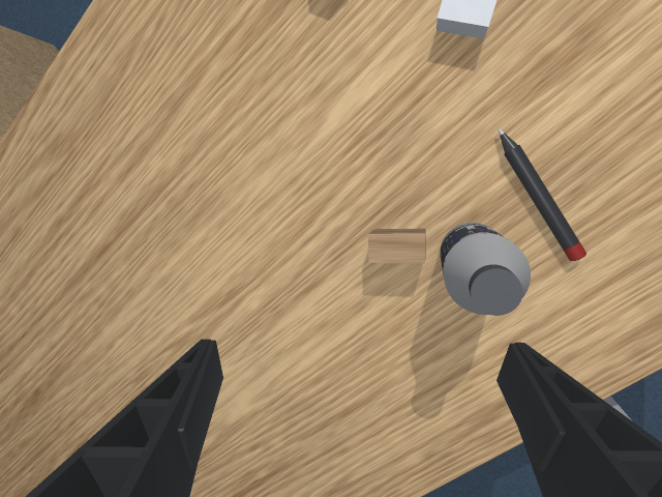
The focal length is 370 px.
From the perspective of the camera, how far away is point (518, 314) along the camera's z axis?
1.206 ft

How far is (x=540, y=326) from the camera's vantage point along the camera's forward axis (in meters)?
0.364

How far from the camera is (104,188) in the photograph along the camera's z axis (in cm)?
46.6

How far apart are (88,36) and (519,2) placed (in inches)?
18.23

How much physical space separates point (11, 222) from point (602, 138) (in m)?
0.703

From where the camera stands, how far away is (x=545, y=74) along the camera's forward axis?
32.9cm

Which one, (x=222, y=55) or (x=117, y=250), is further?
(x=117, y=250)

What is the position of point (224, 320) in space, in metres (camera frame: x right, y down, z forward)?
(-0.129, 0.087, 0.453)

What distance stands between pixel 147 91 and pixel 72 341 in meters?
0.355

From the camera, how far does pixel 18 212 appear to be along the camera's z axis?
0.508 metres

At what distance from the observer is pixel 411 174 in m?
0.372

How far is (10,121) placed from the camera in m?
1.025

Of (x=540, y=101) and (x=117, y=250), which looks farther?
(x=117, y=250)

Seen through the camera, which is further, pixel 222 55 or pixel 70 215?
pixel 70 215

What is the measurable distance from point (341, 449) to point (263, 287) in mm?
214

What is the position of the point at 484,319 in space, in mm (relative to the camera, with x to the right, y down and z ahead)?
(155, 71, 376)

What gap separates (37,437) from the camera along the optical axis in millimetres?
571
